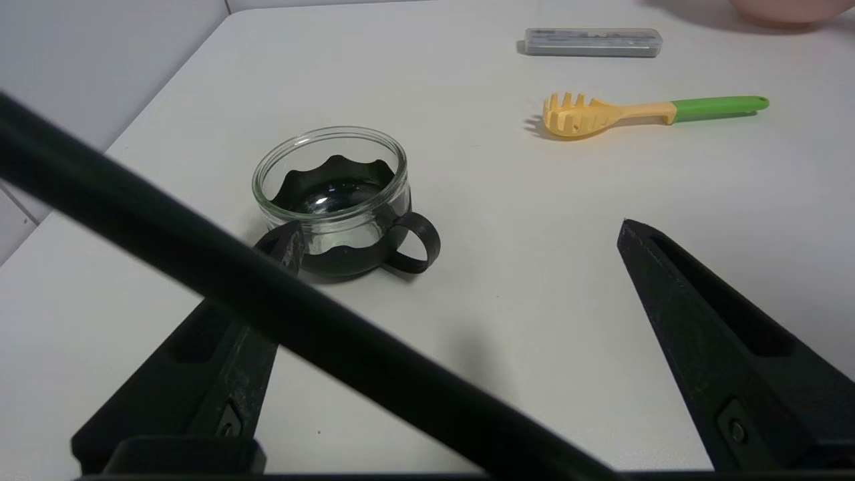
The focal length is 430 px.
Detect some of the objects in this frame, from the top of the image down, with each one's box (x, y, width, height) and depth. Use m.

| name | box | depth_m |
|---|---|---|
| clear plastic case | [524, 28, 139, 29] | 0.402 |
| yellow green pasta spoon | [543, 92, 226, 45] | 0.298 |
| glass cup | [252, 126, 188, 151] | 0.247 |

